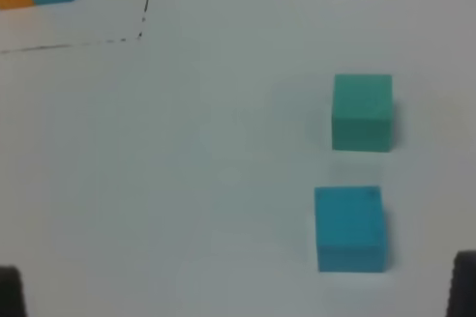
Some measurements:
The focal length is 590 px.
**is the blue cube at (350,224) left of your jaws?
a: No b: Yes**
a: No

**For alignment with the gripper, which side of the frame should the teal green cube at (363,97) be shifted toward?
a: left b: right**
a: left

**To put the blue cube at (350,224) at the teal green cube at (363,97), which way in the frame must it move? Choose up or down.
a: down b: up**
b: up

